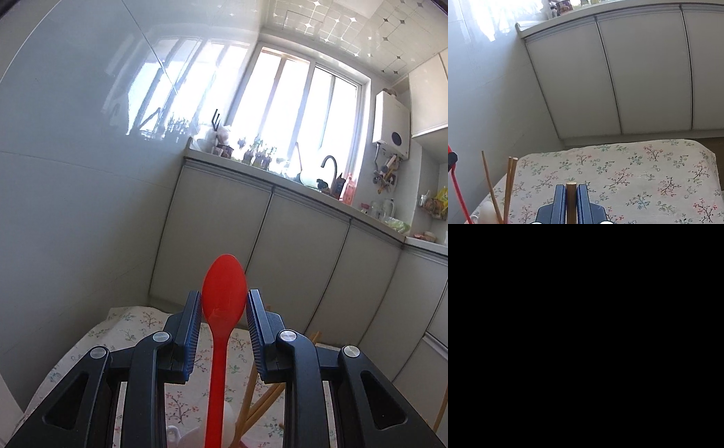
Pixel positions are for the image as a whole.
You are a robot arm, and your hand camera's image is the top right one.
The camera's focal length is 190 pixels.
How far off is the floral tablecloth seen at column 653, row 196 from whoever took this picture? 35.3 cm
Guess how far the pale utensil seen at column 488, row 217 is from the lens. 24.3 cm
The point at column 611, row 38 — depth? 82.8 cm
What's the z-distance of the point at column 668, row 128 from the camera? 94.2 cm
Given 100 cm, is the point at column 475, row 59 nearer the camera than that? yes
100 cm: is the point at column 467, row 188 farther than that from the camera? no
